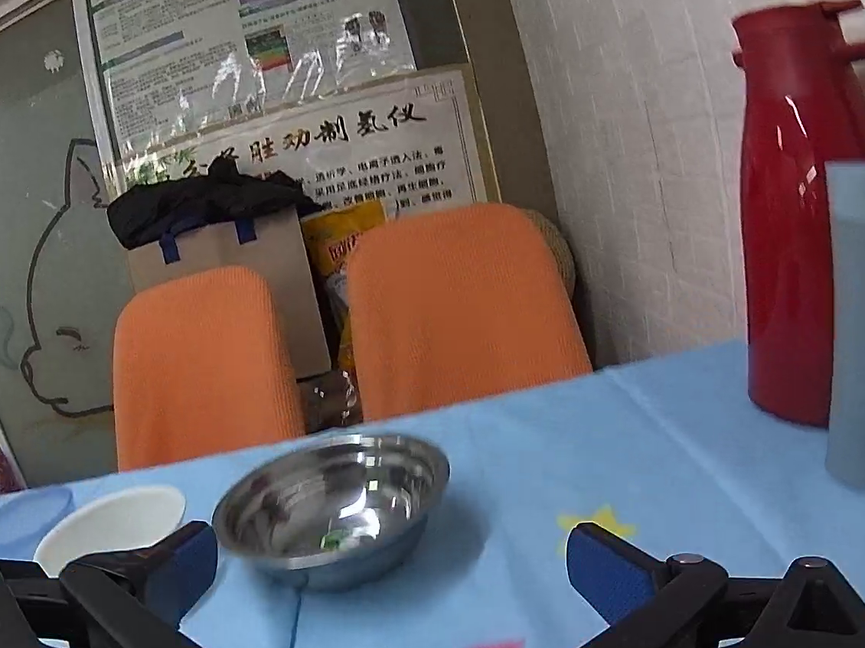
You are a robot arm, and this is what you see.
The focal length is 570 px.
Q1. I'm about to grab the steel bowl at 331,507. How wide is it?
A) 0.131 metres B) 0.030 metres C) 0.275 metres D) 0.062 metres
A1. A) 0.131 metres

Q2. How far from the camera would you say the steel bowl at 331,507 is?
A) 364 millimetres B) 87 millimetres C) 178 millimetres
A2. A) 364 millimetres

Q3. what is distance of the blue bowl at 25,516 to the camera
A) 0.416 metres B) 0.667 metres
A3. A) 0.416 metres

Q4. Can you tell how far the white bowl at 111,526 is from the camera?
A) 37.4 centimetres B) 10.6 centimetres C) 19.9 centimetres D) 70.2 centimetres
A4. A) 37.4 centimetres

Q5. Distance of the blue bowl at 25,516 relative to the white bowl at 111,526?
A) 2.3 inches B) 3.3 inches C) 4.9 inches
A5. C) 4.9 inches

